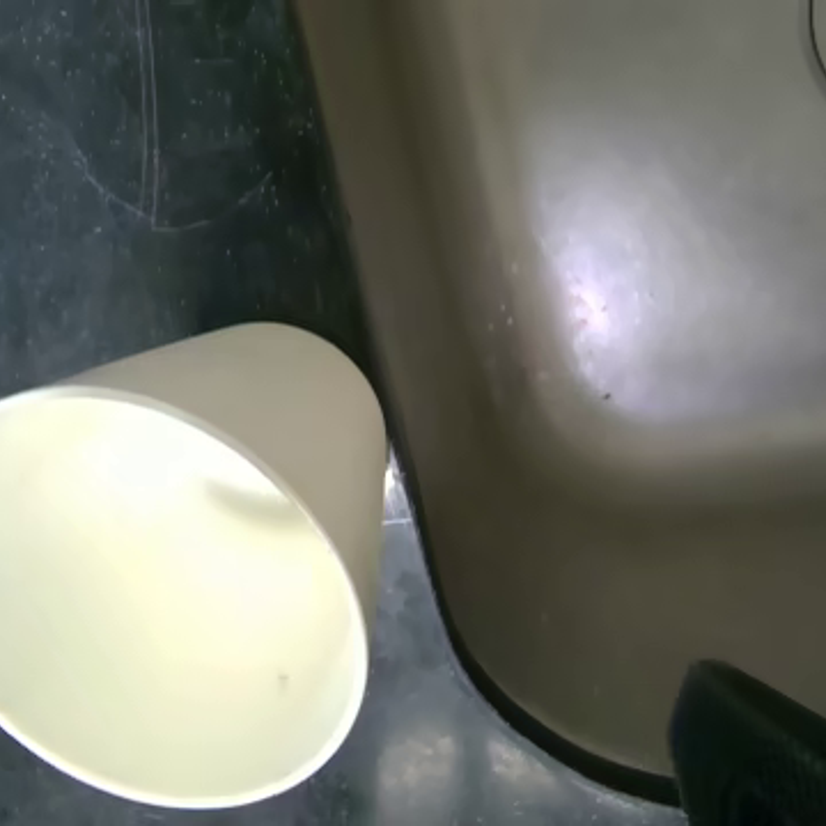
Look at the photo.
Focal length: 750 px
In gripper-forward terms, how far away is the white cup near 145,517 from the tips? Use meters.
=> Around 0.060 m
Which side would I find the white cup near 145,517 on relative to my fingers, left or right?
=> Left
